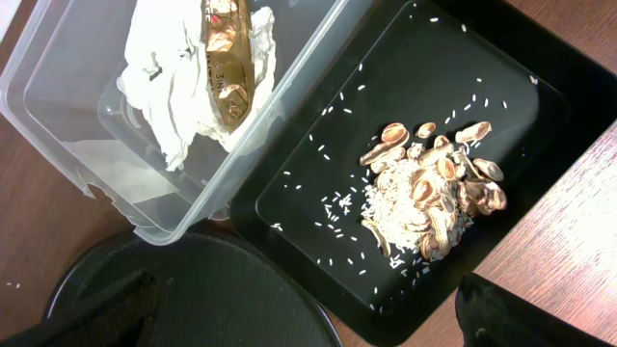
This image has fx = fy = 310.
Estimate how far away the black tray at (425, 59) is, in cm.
24.7
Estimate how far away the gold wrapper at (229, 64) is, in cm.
26.8
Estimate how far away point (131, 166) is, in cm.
28.5
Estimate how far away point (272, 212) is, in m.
0.307
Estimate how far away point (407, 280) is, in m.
0.288
